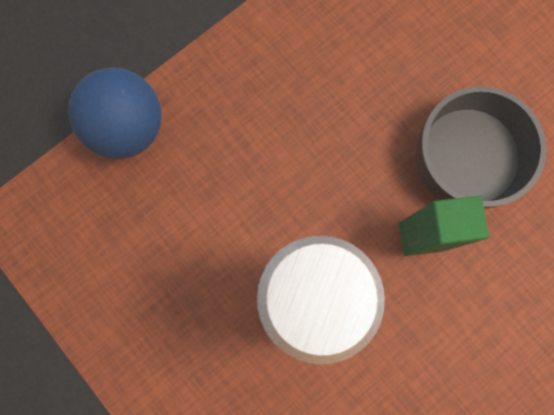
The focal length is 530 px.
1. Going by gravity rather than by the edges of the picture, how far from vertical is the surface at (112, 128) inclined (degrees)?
53
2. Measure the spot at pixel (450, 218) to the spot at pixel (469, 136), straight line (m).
0.105
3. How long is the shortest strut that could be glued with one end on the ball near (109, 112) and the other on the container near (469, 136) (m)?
0.165
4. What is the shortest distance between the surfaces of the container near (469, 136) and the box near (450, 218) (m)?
0.007
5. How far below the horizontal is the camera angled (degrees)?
80
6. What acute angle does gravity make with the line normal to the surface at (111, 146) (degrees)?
63
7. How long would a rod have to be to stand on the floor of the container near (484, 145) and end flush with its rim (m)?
0.025
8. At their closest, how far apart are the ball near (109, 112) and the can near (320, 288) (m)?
0.112
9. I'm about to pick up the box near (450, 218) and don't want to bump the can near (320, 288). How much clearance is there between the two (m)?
0.046
